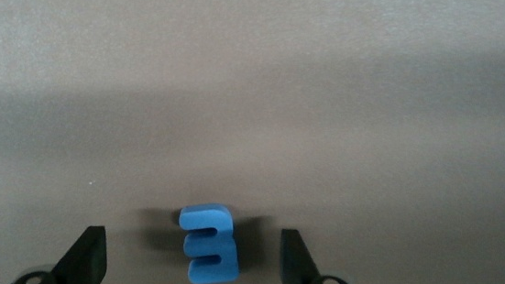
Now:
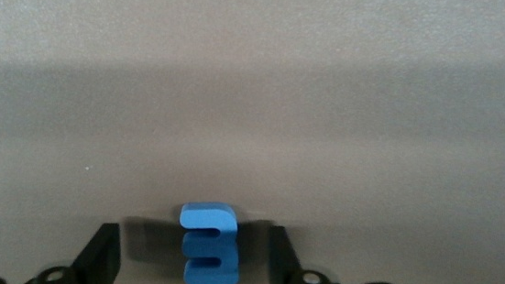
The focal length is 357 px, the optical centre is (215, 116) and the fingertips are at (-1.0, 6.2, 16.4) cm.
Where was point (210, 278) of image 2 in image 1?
[212, 275]
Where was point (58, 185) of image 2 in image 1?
[65, 201]
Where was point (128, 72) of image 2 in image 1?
[120, 92]
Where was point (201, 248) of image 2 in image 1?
[201, 248]
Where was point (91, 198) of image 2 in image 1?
[96, 210]
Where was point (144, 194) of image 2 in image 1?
[144, 202]
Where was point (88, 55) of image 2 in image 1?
[82, 80]
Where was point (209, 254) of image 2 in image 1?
[210, 252]
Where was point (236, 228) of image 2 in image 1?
[232, 226]
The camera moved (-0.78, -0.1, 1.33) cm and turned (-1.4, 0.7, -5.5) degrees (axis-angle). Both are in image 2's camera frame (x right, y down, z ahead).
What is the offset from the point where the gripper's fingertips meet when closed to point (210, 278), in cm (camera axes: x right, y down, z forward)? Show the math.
Same point in image 1: (212, 275)
Lens distortion: small
Without the rotation = (212, 275) rotated by (1.4, -0.7, 5.5) degrees = (193, 264)
Parallax in x = 193 - 210 = -17 px
Pixels from centre = 193 - 215 = -22 px
Depth = (focal length × move right - pixels from centre × move ahead) / parallax = (357 × (-0.78) - (-22) × 1.33) / (-17) = (-278.46 - (-29.26)) / (-17) = -249.2 / (-17) = 14.7 cm
Right of the camera = (x - centre x) × depth / focal length = (210 - 215) × 14.7 / 357 = -0.2 cm
Down from the camera = (y - centre y) × depth / focal length = (278 - 116) × 14.7 / 357 = 6.7 cm
Offset = (right, down, depth) - fingertips = (-0.2, 6.7, 14.7) - (-1.0, 6.2, 16.4) = (0.8, 0.5, -1.7) cm
Between the fingers? yes
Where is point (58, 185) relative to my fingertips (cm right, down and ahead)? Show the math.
Same point in image 1: (65, 201)
Lens distortion: small
Without the rotation = (65, 201) rotated by (1.4, -0.7, 5.5) degrees = (54, 177)
Parallax in y = 177 - 185 = -8 px, too small to triangulate
Estimated depth ≈ 15.6 cm
Right of the camera = (x - centre x) × depth / focal length = (58 - 215) × 15.6 / 357 = -6.9 cm
Down from the camera = (y - centre y) × depth / focal length = (185 - 116) × 15.6 / 357 = 3.0 cm
Offset = (right, down, depth) - fingertips = (-6.9, 3.0, 15.6) - (-1.0, 6.2, 16.4) = (-5.9, -3.2, -0.8) cm
Between the fingers? no
